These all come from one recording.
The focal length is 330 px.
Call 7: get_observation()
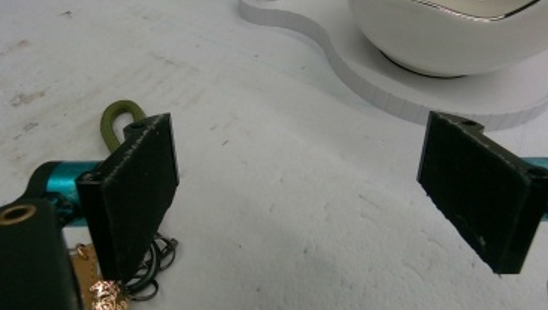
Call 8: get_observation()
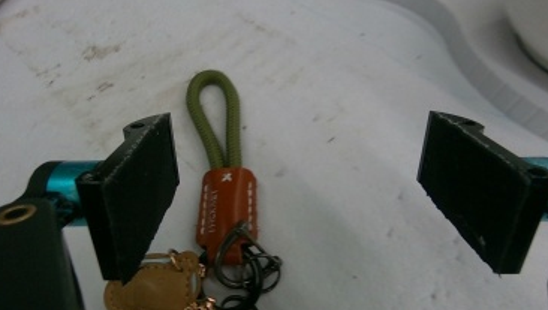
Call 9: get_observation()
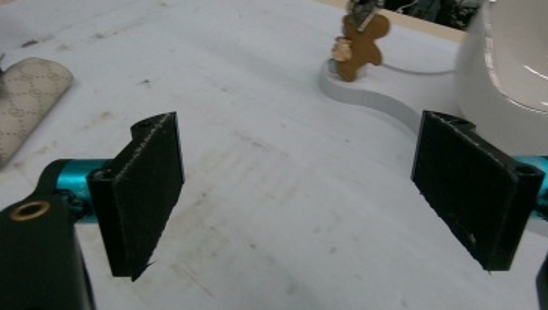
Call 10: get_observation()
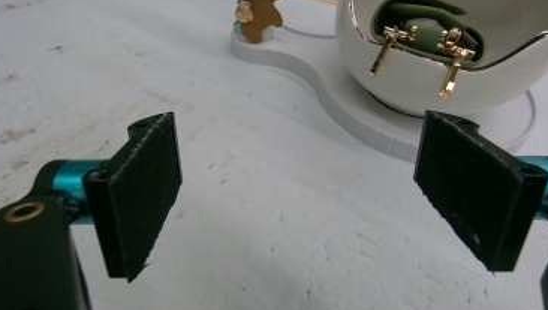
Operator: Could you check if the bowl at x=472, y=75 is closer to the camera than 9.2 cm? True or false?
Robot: false
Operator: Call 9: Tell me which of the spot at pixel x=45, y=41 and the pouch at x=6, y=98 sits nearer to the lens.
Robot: From the camera's viewpoint, the closer of the spot at pixel x=45, y=41 and the pouch at x=6, y=98 is the pouch at x=6, y=98.
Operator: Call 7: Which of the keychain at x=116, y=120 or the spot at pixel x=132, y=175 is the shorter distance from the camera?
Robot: Comparing the keychain at x=116, y=120 with the spot at pixel x=132, y=175, the nearer to the camera is the spot at pixel x=132, y=175.
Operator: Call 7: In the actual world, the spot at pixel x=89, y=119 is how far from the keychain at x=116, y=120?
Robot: The real-world distance between the spot at pixel x=89, y=119 and the keychain at x=116, y=120 is approximately 1.8 cm.
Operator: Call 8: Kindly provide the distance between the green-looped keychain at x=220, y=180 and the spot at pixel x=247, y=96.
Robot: Going straight from the green-looped keychain at x=220, y=180 to the spot at pixel x=247, y=96 covers 5.8 cm.
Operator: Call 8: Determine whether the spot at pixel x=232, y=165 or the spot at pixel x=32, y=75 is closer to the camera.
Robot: Looking at the spot at pixel x=232, y=165 and the spot at pixel x=32, y=75, the camera sits closer to the spot at pixel x=232, y=165.
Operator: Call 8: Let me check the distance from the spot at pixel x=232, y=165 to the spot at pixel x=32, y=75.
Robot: The actual distance between the spot at pixel x=232, y=165 and the spot at pixel x=32, y=75 is close to 13.0 cm.
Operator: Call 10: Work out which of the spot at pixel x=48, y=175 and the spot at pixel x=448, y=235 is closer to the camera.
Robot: Comparing the spot at pixel x=48, y=175 with the spot at pixel x=448, y=235, the nearer to the camera is the spot at pixel x=48, y=175.
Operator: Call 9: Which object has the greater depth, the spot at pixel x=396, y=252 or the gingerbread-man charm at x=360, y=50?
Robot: Between the spot at pixel x=396, y=252 and the gingerbread-man charm at x=360, y=50, the one lying at greater depth is the gingerbread-man charm at x=360, y=50.
